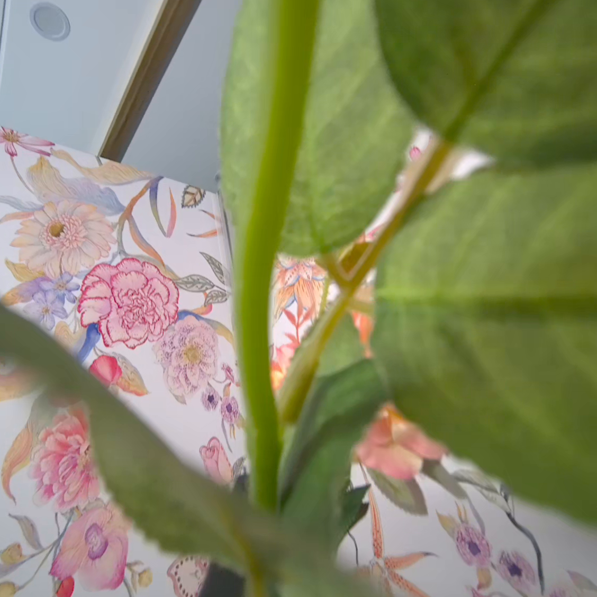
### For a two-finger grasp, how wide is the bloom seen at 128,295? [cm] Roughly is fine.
15 centimeters

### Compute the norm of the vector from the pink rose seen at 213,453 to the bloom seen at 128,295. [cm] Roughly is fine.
27 centimeters

